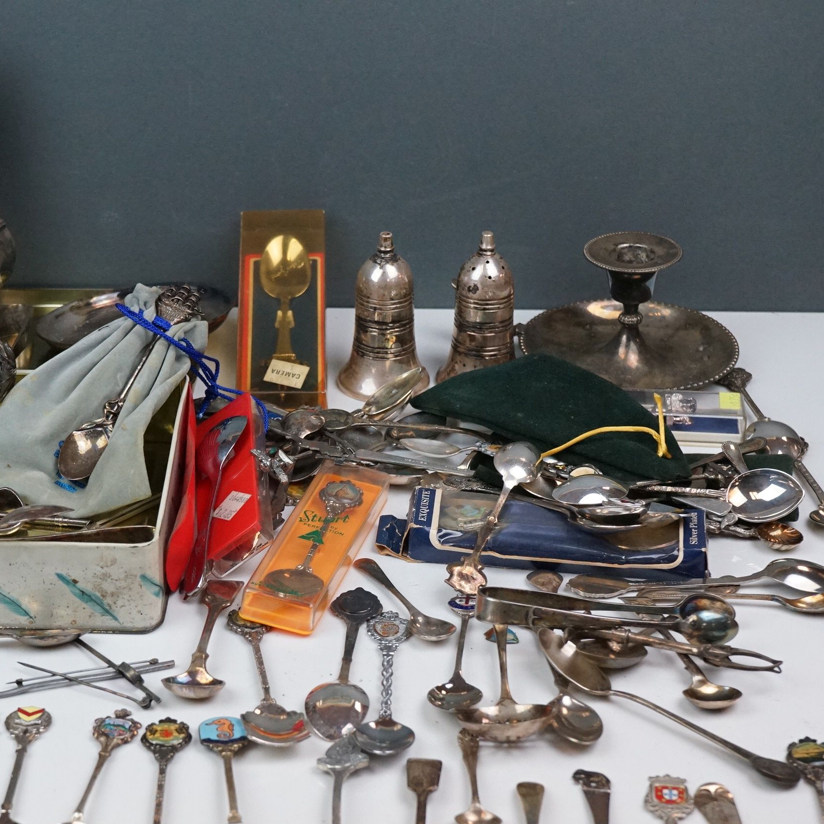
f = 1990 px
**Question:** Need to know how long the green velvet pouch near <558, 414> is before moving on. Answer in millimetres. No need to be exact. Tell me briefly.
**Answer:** I'd say 134 mm.

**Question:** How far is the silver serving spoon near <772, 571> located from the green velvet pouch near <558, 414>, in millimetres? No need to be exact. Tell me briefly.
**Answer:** Estimated: 134 mm.

